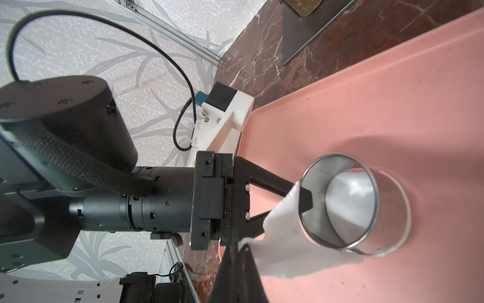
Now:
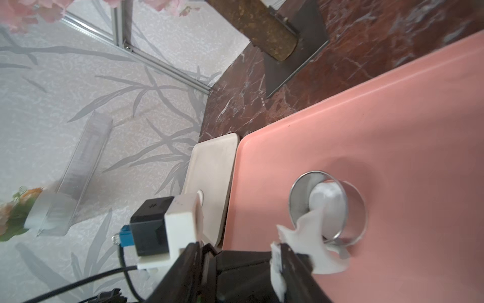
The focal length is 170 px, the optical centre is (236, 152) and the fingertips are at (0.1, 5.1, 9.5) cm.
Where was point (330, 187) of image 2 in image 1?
[358, 178]
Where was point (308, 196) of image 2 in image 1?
[326, 187]
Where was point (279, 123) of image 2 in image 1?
[296, 95]
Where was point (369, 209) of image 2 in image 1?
[413, 209]
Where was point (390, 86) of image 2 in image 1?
[473, 36]
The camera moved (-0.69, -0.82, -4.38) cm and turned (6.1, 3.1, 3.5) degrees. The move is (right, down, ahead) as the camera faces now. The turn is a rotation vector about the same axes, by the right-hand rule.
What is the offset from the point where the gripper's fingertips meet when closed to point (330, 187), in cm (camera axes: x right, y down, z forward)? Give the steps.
Match in image 1: (358, 178)
Lens distortion: small
With the camera's turn undone = (358, 178) rotated by (-6.1, -3.1, -3.5) degrees = (349, 188)
Parallax in x = 349 - 330 = 19 px
Pixels from centre = 349 - 236 = 113 px
Depth = (focal length * move right - pixels from centre * move ahead) / parallax = (170 * (-0.69) - 113 * (-4.38)) / 19 = (-117.3 - (-494.94)) / 19 = 377.64 / 19 = 19.9 cm
Right of the camera: about 11.1 cm
Down from the camera: about 3.8 cm
From the fingertips = (right, down, depth) - fingertips = (11.1, 3.8, 19.9) - (0.1, 5.1, 9.5) = (11.0, -1.3, 10.4) cm
Would the fingertips close on that exact spot? no
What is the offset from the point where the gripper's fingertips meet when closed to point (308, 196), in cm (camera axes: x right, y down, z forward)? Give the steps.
Match in image 1: (326, 187)
Lens distortion: small
With the camera's turn undone = (326, 187) rotated by (-6.1, -3.1, -3.5) degrees = (319, 200)
Parallax in x = 319 - 308 = 11 px
Pixels from centre = 319 - 236 = 83 px
Depth = (focal length * move right - pixels from centre * move ahead) / parallax = (170 * (-0.69) - 83 * (-4.38)) / 11 = (-117.3 - (-363.54)) / 11 = 246.24 / 11 = 22.4 cm
Right of the camera: about 9.6 cm
Down from the camera: about 5.3 cm
From the fingertips = (right, down, depth) - fingertips = (9.6, 5.3, 22.4) - (0.1, 5.1, 9.5) = (9.5, 0.2, 12.9) cm
Would the fingertips close on that exact spot? no
